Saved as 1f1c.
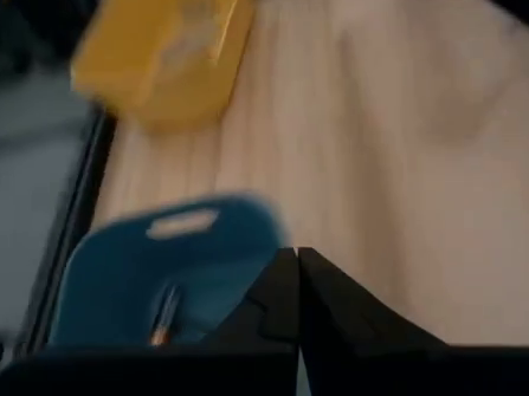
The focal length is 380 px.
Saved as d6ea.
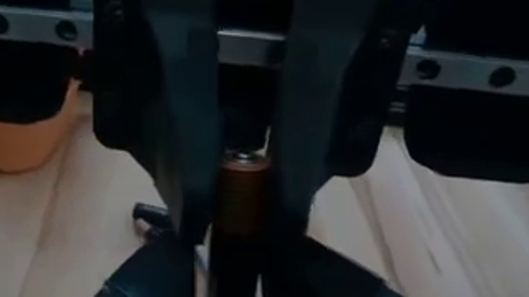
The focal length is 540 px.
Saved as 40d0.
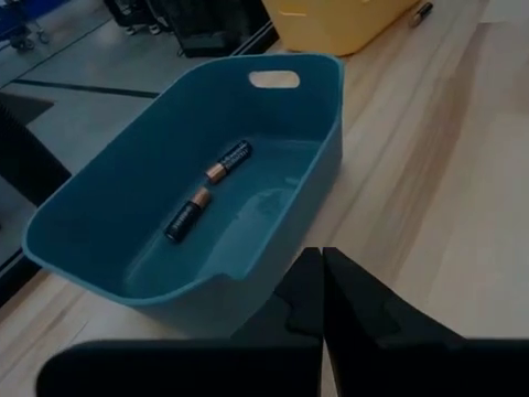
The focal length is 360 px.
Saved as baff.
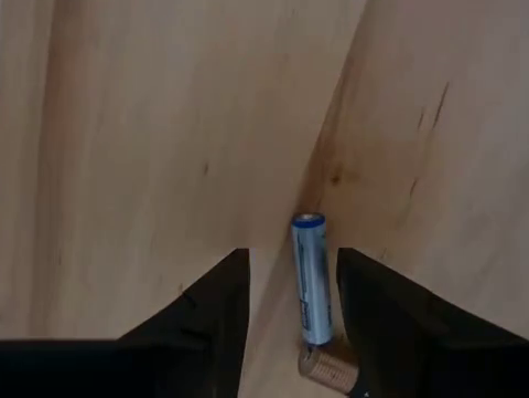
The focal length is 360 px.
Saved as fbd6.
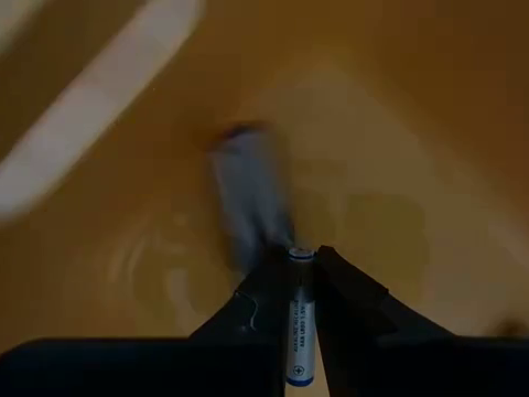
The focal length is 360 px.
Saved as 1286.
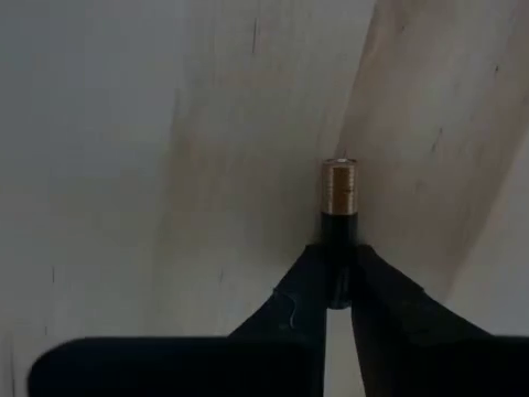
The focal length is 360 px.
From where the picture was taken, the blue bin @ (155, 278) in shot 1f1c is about 28.6 cm away.
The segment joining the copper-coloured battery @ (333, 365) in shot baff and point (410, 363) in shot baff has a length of 5.8 cm.
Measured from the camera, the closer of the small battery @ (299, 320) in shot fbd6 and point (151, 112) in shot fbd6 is the small battery @ (299, 320) in shot fbd6.
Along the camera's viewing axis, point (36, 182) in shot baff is 10.5 cm out.
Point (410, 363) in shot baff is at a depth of 6.5 cm.
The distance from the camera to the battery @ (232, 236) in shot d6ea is 9.8 cm.
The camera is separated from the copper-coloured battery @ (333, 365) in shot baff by 11.7 cm.
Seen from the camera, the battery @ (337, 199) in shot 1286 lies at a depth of 8.8 cm.
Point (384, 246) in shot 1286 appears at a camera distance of 9.4 cm.
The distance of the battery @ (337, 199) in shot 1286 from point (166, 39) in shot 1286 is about 5.5 cm.
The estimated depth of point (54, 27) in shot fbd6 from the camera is 11.0 cm.
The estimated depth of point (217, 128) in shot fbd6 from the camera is 11.1 cm.
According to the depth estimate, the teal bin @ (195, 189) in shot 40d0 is 31.2 cm from the camera.
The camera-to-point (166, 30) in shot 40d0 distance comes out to 355.9 cm.
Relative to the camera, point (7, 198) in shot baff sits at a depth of 10.5 cm.
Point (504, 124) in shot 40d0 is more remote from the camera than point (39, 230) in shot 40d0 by 3.9 cm.
